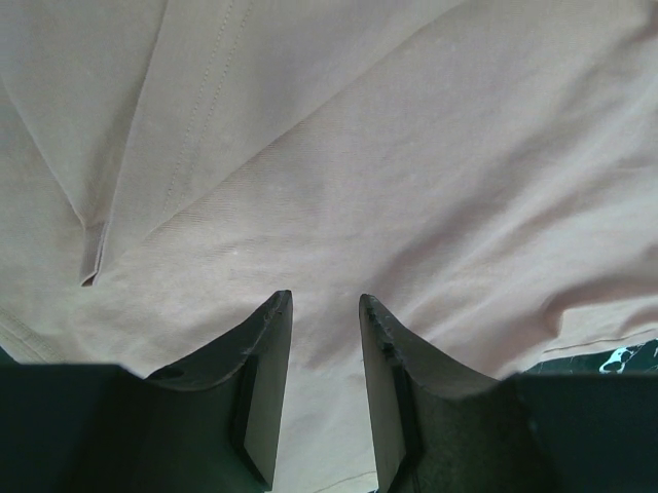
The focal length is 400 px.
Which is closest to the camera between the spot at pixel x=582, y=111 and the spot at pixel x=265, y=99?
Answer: The spot at pixel x=265, y=99
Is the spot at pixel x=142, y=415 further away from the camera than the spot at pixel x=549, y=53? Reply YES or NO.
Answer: NO
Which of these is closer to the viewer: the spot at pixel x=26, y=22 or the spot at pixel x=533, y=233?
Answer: The spot at pixel x=26, y=22
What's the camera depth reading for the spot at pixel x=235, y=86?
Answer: About 15.9 cm
